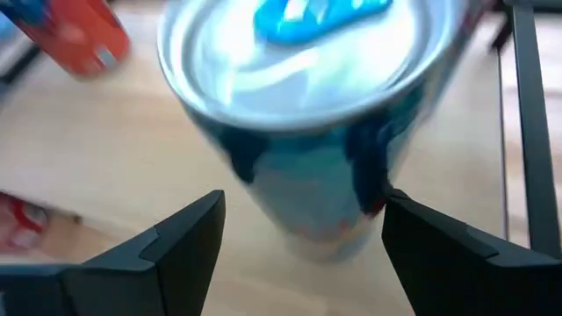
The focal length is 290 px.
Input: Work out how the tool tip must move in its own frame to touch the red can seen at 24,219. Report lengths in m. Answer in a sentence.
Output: For the tool tip to get to the red can seen at 24,219, move it 0.31 meters left, 0.13 meters down and 0.19 meters forward.
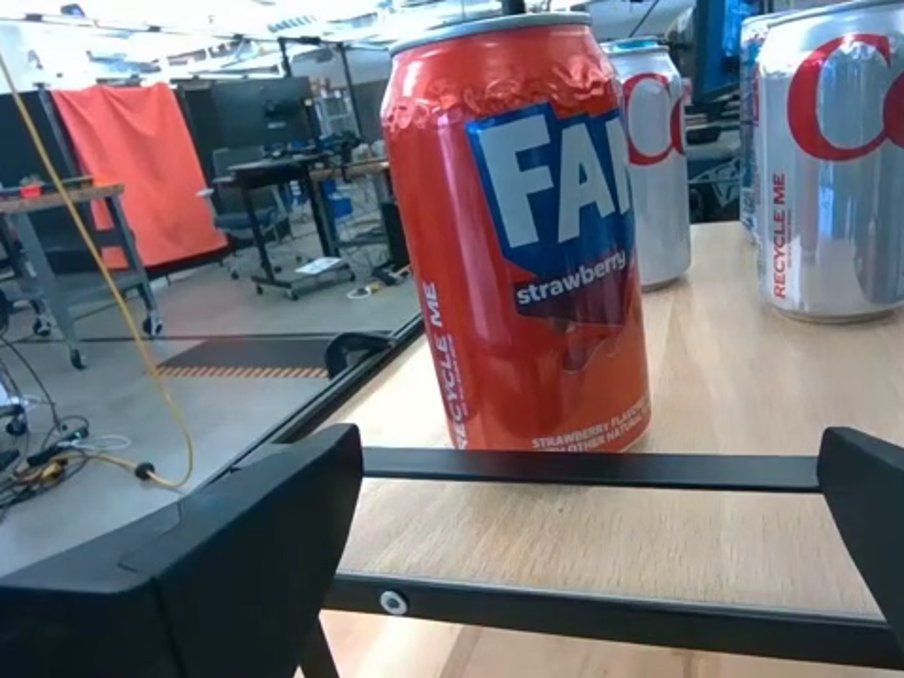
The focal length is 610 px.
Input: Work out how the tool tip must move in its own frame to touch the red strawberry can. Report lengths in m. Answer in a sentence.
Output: For the tool tip to get to the red strawberry can, move it 0.02 meters left, 0.06 meters up and 0.08 meters forward.
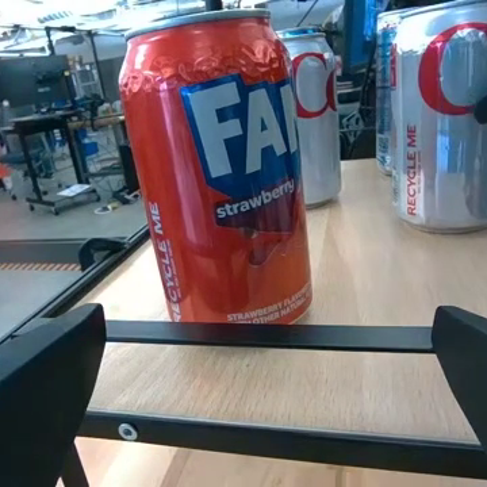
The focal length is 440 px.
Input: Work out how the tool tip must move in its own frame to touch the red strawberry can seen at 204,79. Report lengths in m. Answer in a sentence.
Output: For the tool tip to get to the red strawberry can seen at 204,79, move it 0.02 meters left, 0.06 meters up and 0.08 meters forward.
